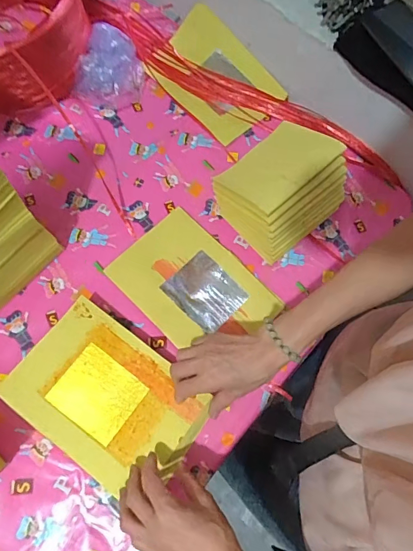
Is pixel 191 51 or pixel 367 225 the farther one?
pixel 191 51

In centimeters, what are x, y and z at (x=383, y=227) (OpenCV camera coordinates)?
(28.9, -7.9, 64.5)

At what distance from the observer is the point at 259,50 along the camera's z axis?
70.0cm

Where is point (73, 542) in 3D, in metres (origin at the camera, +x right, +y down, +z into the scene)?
(-0.164, 0.329, 0.488)

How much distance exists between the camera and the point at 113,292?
23.34 inches

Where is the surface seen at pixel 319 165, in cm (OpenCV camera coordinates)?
(15.5, -15.2, 54.3)

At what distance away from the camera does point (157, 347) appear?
22.46 inches

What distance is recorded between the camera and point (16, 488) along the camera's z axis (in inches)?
19.88

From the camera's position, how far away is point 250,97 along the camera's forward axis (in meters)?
0.70

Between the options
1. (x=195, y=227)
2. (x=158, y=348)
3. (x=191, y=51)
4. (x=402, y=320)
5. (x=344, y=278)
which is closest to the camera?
(x=402, y=320)

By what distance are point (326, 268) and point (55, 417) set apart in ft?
1.46

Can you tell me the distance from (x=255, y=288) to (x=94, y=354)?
0.814ft

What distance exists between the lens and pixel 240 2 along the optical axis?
25.83 inches

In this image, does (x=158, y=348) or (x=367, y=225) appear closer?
(x=158, y=348)

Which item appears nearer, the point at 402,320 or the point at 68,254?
the point at 402,320

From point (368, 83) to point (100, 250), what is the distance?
0.47 m

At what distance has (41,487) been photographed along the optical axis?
20.00 inches

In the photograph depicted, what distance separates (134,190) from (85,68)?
220 millimetres

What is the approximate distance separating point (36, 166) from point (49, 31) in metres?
0.20

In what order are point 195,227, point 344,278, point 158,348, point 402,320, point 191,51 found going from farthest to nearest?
point 191,51, point 195,227, point 158,348, point 344,278, point 402,320

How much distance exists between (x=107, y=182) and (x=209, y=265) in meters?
0.22

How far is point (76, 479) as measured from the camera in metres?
0.51

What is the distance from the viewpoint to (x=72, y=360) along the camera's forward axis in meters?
0.53
